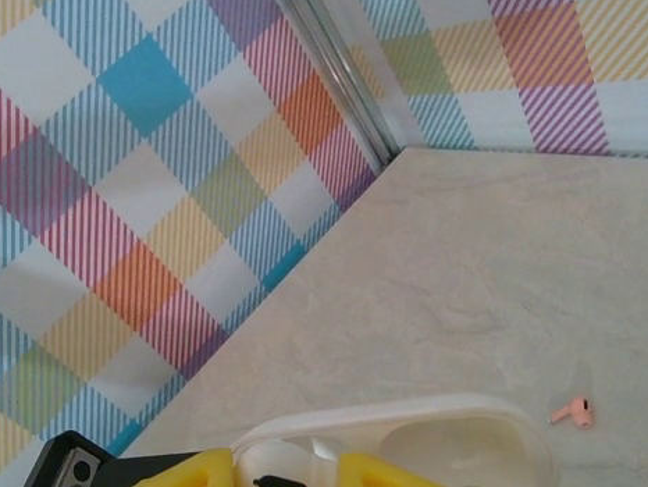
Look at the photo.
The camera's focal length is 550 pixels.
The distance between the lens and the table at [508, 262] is 56.8 centimeters.
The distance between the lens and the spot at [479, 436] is 8.9 centimeters.
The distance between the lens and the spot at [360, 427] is 9.2 centimeters.
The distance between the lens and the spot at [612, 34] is 53.6 centimeters.
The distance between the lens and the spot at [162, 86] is 66.6 centimeters.
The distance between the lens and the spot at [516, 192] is 64.2 centimeters.
